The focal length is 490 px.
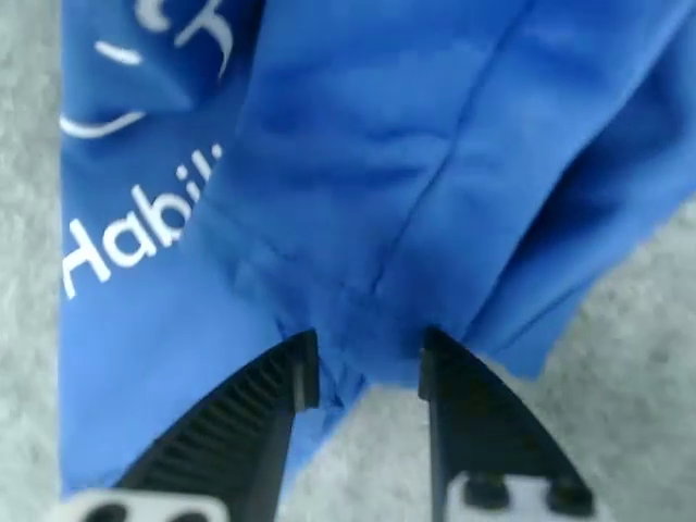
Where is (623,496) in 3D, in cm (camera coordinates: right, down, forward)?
(10.3, 8.7, 18.0)

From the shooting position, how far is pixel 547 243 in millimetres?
138

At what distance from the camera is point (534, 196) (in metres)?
0.130

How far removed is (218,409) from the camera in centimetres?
10.0

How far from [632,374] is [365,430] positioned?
0.282 ft

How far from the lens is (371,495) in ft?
0.594

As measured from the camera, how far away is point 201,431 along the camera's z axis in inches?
3.68

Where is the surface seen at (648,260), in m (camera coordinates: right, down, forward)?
(0.085, 0.001, 0.137)

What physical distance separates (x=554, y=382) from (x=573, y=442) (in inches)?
1.09

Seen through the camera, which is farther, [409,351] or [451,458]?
[409,351]

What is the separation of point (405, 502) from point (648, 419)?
0.289 ft

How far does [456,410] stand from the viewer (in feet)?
0.320

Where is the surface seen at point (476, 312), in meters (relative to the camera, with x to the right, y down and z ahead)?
(0.040, 0.016, 0.145)

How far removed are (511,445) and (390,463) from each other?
0.316 feet

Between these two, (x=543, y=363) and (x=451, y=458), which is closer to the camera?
(x=451, y=458)

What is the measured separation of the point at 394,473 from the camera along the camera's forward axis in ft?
0.578

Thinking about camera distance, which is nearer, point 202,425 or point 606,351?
point 202,425

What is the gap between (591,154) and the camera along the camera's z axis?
0.131m

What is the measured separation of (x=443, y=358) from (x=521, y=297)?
40mm

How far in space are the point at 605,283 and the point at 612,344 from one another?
0.87 inches

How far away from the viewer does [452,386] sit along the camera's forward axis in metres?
0.105
